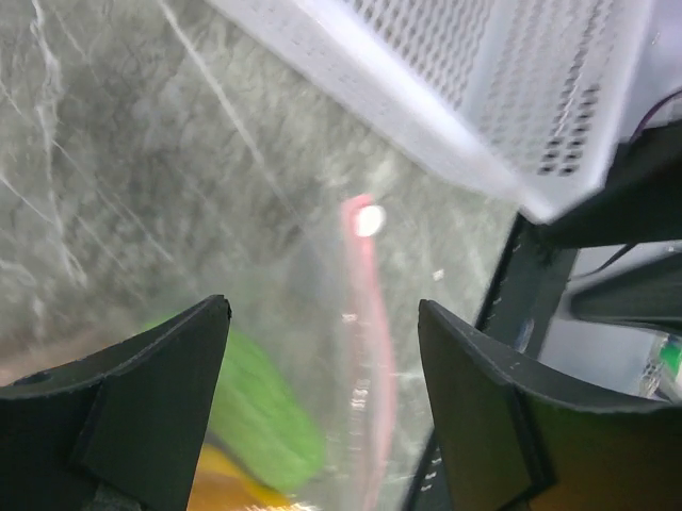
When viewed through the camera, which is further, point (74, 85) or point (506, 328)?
point (506, 328)

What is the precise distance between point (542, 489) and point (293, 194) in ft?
0.710

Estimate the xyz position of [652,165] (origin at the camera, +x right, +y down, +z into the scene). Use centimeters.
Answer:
(12.0, -3.5, 15.8)

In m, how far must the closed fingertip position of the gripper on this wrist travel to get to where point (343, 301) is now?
0.143

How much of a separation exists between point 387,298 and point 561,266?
266mm

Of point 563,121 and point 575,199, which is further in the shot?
point 563,121

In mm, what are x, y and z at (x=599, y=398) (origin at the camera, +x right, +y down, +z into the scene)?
(42, 23, 66)

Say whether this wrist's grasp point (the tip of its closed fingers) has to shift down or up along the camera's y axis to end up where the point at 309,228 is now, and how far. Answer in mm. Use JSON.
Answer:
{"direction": "up", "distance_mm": 37}

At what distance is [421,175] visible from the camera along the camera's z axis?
1.061 feet

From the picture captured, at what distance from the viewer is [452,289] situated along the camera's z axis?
1.195 ft

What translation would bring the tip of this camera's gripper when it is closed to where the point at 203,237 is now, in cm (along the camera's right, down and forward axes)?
(-6.8, -2.9, 7.7)

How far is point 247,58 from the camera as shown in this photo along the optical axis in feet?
0.751

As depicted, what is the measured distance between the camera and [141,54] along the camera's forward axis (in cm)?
19.7

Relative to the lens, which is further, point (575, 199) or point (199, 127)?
point (575, 199)

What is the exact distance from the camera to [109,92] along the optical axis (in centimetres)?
19.1

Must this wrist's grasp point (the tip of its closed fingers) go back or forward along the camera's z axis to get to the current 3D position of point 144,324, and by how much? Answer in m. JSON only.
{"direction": "forward", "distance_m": 0.064}

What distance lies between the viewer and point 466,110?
337 millimetres

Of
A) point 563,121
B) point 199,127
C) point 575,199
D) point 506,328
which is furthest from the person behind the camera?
point 506,328

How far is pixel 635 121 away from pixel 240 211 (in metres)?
0.598

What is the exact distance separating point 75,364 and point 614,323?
175mm

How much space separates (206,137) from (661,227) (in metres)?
0.218

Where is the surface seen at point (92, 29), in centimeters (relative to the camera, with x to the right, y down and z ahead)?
(-11.1, -10.3, 18.5)

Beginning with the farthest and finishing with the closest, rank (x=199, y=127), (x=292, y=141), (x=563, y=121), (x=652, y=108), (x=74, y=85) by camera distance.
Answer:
1. (x=652, y=108)
2. (x=563, y=121)
3. (x=292, y=141)
4. (x=199, y=127)
5. (x=74, y=85)

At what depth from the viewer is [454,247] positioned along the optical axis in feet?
1.180

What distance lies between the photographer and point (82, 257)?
0.633 feet

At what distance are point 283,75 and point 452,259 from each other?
0.205 meters

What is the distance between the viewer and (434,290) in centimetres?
34.9
